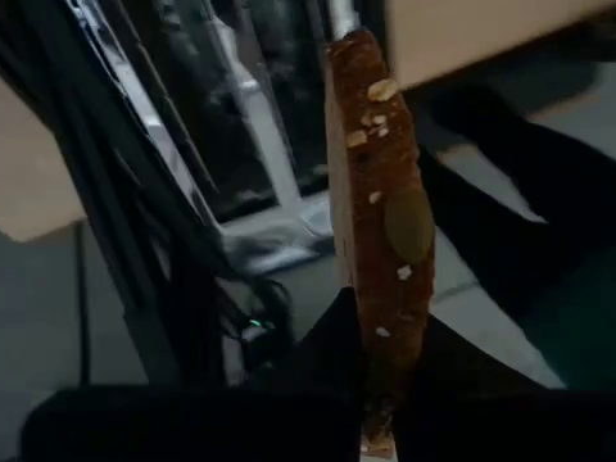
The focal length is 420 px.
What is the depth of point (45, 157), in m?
0.362
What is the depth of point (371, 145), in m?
0.071
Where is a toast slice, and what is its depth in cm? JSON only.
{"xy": [380, 209], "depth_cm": 6.8}
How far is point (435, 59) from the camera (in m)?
0.403
